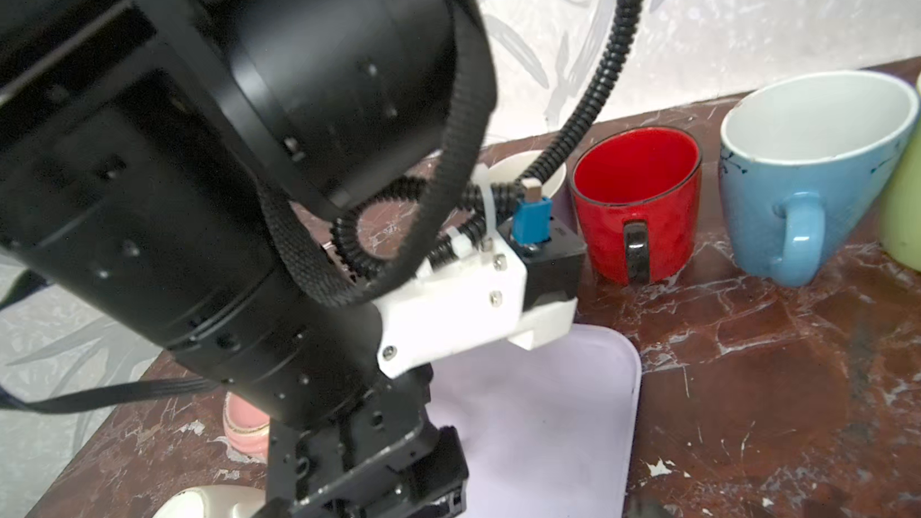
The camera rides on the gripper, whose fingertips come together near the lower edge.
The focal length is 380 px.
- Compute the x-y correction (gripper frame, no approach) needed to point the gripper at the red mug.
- right: 157 millimetres; up: 30 millimetres
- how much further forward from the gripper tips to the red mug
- 268 millimetres
